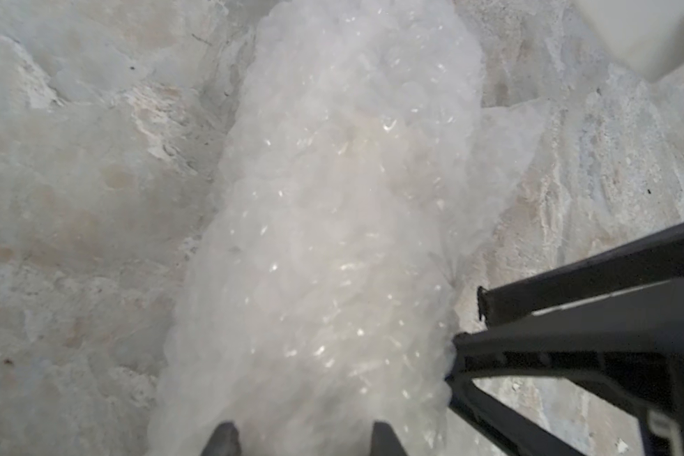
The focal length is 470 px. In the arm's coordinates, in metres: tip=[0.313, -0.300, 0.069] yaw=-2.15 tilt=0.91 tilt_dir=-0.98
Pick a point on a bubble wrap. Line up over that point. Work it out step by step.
Bubble wrap: pixel (371, 170)
Where the gripper would land: (304, 441)
Offset right in the image ≈ 0.021 m
Offset up in the image ≈ 0.058 m
Image right, in the arm's axes = (cos(yaw), sin(yaw)) = (cos(-2.15), sin(-2.15)) = (-0.547, -0.837)
Image up, in the arm's axes = (-sin(yaw), cos(yaw)) = (0.837, -0.547)
Move = offset right × image right + offset up × image up = 0.021 × (-0.547, -0.837) + 0.058 × (0.837, -0.547) = (0.037, -0.049) m
New position = tip + move = (0.313, -0.300) + (0.037, -0.049) = (0.350, -0.349) m
Distance to move = √(0.037² + (-0.049)²) = 0.061 m
Lined up before the move (within 0.02 m)? 0.061 ≥ 0.02, so no
